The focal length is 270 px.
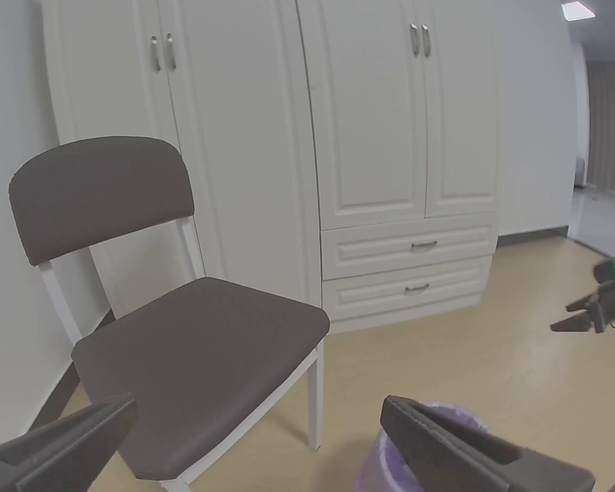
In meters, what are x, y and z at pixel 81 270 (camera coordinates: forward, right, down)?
(0.916, -0.969, 0.091)

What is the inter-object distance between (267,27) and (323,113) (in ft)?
1.004

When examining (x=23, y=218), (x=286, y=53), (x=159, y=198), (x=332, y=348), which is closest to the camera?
(x=23, y=218)

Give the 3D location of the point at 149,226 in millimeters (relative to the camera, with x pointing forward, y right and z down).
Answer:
(533, -346, -49)

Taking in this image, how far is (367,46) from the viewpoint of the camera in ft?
2.445

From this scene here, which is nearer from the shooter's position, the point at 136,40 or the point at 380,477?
the point at 380,477

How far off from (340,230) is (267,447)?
2.298 ft

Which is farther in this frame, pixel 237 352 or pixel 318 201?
pixel 318 201

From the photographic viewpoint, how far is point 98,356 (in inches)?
14.03

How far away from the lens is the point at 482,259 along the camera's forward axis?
3.651 ft

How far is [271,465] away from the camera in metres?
0.565

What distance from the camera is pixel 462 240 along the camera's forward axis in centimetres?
105.0

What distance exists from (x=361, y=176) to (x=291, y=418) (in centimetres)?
78.2

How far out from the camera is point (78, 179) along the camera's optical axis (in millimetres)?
385

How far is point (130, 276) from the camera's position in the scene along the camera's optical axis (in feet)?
2.626

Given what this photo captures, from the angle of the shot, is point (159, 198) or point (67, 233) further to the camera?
point (159, 198)

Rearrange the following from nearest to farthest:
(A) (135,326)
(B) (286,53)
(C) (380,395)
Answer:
(A) (135,326) → (B) (286,53) → (C) (380,395)

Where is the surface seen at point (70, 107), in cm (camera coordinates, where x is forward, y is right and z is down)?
(58.4, -69.7, -45.3)

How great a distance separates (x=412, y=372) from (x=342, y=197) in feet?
2.092

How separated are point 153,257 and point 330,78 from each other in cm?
79.7

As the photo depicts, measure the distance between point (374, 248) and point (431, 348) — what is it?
0.447m

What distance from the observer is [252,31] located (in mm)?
659

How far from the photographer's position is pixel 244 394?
30.9 centimetres
